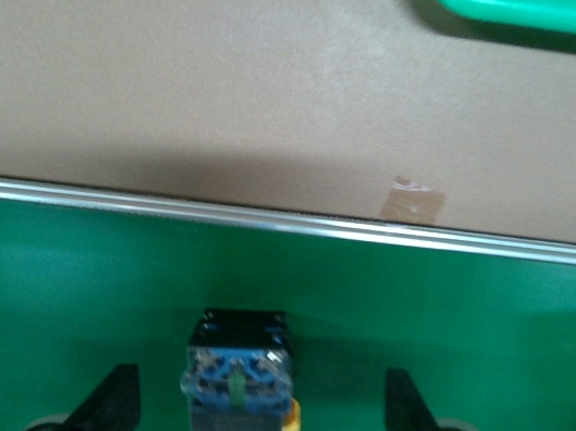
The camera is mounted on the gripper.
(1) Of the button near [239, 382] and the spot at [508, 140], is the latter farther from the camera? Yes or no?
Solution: Yes.
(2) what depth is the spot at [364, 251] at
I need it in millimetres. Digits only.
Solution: 195
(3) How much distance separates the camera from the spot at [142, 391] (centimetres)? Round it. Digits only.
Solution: 21
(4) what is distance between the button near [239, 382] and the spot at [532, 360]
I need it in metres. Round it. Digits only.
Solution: 0.15
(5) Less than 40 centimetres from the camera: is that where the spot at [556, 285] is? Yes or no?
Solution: Yes.
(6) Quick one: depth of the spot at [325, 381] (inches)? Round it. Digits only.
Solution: 8
